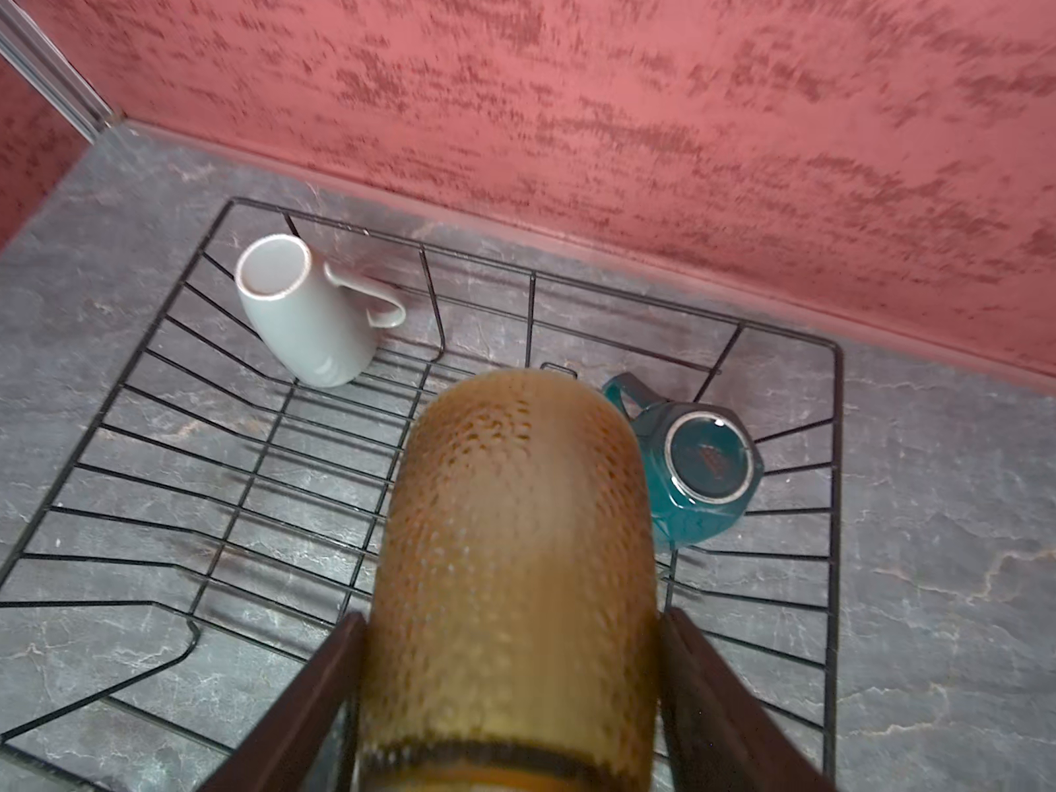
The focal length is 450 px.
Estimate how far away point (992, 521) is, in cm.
34.9
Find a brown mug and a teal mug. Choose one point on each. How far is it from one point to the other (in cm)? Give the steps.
Brown mug: at (515, 522), depth ≈ 8.5 cm
Teal mug: at (697, 472), depth ≈ 23.3 cm
Gap across the image ≈ 10.1 cm
Depth gap = 23.3 - 8.5 = 14.8 cm
Distance = √(gap across the image² + depth gap²) = √(10.1² + 14.8²) = 17.9 cm
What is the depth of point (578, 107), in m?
0.34
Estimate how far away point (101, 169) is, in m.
0.52
